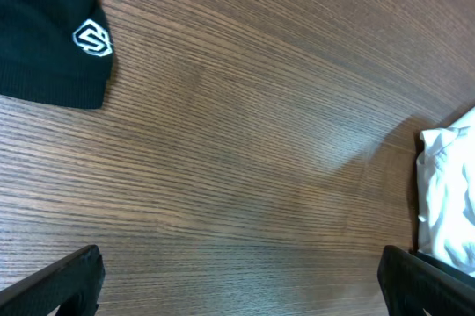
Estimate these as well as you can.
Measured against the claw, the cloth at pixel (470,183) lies right.
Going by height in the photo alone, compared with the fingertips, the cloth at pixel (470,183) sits higher.
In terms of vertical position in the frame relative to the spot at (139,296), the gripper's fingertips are further up.
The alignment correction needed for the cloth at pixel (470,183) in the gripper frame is 21.0 centimetres right and 6.3 centimetres down.
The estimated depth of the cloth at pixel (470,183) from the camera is 26.1 centimetres.
